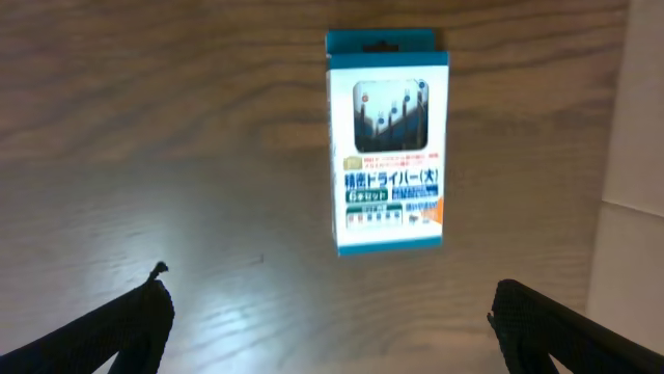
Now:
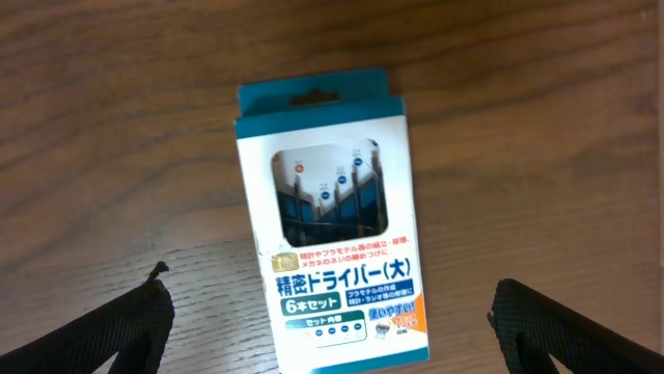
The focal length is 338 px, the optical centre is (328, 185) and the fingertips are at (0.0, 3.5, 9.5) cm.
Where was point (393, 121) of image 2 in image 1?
[440, 68]
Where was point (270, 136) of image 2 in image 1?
[352, 70]
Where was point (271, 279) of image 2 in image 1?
[341, 175]
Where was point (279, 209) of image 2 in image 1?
[354, 123]
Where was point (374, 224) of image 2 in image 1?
[414, 143]
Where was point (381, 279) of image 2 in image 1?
[417, 182]
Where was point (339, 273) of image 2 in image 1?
[389, 174]
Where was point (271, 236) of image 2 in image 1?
[345, 143]
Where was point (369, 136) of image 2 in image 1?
[422, 78]
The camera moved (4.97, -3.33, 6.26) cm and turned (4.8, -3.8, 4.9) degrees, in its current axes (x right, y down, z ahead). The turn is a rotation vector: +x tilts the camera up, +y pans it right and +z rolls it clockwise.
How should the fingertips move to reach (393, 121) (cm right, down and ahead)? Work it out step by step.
Same point in image 1: (440, 68)
Lens distortion: small
Without the rotation = (440, 68) rotated by (-4.8, 3.8, -4.9) degrees = (453, 87)
Disparity in x = 453 - 393 = 60 px
Pixels from centre = 453 - 328 = 125 px
Depth = (focal length * move right - pixels from centre * move ahead) / disparity = (338 * 4.97 - 125 * 6.26) / 60 = (1679.86 - 782.5) / 60 = 897.36 / 60 = 15.0 cm
Right of the camera = (x - centre x) * depth / focal length = (393 - 328) * 15.0 / 338 = 2.9 cm
Down from the camera = (y - centre y) * depth / focal length = (121 - 185) * 15.0 / 338 = -2.8 cm
From the fingertips = (right, down, depth) - fingertips = (2.9, -2.8, 15.0) - (0.0, 3.5, 9.5) = (2.9, -6.3, 5.5) cm
Would the fingertips close on that exact spot? no
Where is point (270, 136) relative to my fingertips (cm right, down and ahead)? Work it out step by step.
Same point in image 1: (352, 70)
Lens distortion: small
Without the rotation = (352, 70) rotated by (-4.8, 3.8, -4.9) degrees = (365, 98)
Disparity in x = 365 - 270 = 95 px
Pixels from centre = 365 - 328 = 37 px
Depth = (focal length * move right - pixels from centre * move ahead) / disparity = (338 * 4.97 - 37 * 6.26) / 95 = (1679.86 - 231.62) / 95 = 1448.24 / 95 = 15.2 cm
Right of the camera = (x - centre x) * depth / focal length = (270 - 328) * 15.2 / 338 = -2.6 cm
Down from the camera = (y - centre y) * depth / focal length = (136 - 185) * 15.2 / 338 = -2.2 cm
From the fingertips = (right, down, depth) - fingertips = (-2.6, -2.2, 15.2) - (0.0, 3.5, 9.5) = (-2.6, -5.7, 5.7) cm
Would the fingertips close on that exact spot? no
